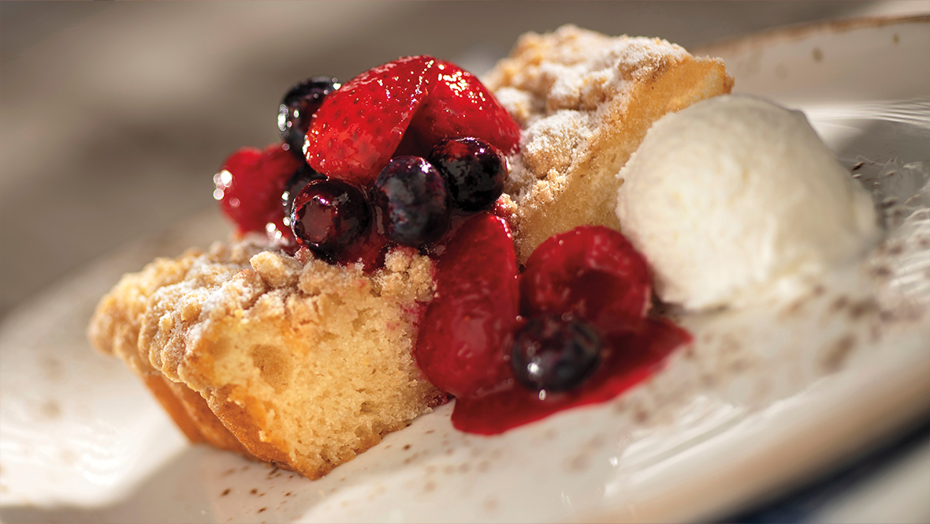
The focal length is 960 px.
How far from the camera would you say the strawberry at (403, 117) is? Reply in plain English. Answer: I'd say 14.9 cm.
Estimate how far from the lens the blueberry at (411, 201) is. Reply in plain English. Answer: I'd say 14.0 cm.
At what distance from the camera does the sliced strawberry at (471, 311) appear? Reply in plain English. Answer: It's 14.1 cm away.
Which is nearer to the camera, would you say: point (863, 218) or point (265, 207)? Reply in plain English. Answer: Point (863, 218) is closer to the camera.
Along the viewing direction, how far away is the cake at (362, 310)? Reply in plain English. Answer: 15.1 cm.
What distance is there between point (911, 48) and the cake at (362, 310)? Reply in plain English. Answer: It comes to 11.2 cm.
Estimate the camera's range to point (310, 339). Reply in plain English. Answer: Point (310, 339) sits about 14.6 cm away.
